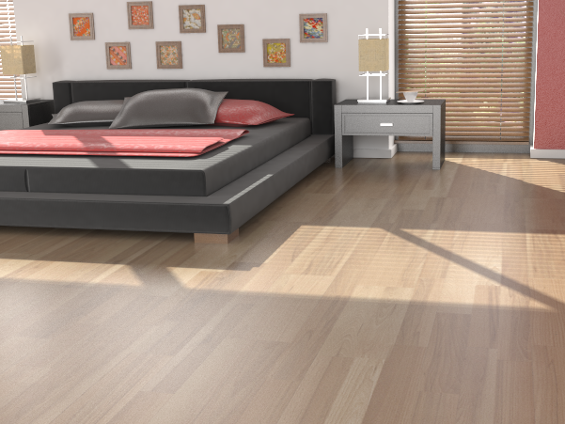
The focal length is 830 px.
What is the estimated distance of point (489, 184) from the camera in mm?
4886

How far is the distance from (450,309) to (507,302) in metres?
0.22

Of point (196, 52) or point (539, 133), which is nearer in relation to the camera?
point (539, 133)

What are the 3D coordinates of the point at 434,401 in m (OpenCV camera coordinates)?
(0.39, 0.49, 2.15)

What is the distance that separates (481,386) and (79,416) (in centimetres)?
105

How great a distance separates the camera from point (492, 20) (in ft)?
19.0

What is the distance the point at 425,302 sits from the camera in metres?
2.91

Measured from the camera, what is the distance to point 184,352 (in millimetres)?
2540

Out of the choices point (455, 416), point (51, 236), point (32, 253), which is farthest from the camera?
point (51, 236)

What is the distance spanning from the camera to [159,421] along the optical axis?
2.11 metres

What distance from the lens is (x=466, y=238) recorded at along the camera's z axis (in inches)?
147

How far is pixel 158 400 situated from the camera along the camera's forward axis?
222 cm

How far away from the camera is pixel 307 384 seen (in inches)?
90.0

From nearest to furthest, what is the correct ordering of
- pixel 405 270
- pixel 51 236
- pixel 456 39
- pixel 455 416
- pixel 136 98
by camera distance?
pixel 455 416
pixel 405 270
pixel 51 236
pixel 136 98
pixel 456 39

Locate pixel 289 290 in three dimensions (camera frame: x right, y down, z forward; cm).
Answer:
(2, 29, 308)

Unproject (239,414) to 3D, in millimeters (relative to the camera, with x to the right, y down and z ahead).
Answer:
(-109, 512, 2128)

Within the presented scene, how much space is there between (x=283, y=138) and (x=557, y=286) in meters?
2.44

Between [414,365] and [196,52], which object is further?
[196,52]

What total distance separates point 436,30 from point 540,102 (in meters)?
0.90

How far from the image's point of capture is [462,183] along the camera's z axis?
16.2ft

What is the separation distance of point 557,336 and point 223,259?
146 centimetres

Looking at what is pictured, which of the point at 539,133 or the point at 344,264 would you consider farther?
the point at 539,133

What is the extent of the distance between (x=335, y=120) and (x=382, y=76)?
57 centimetres
